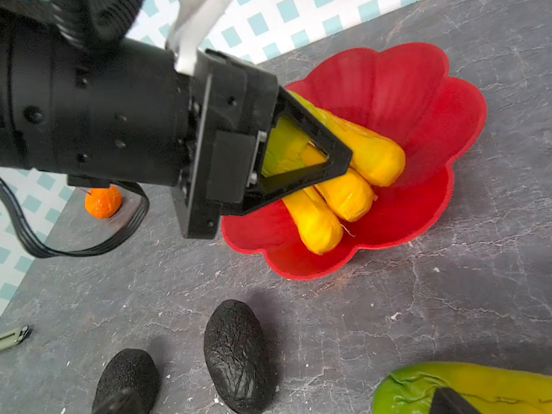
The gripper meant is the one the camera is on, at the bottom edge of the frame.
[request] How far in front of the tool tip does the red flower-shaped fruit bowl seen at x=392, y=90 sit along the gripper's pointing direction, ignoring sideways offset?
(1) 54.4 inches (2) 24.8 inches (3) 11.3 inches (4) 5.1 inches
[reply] (3) 11.3 inches
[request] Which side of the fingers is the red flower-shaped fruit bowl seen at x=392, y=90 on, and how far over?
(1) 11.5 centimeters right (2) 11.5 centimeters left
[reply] (1) 11.5 centimeters right
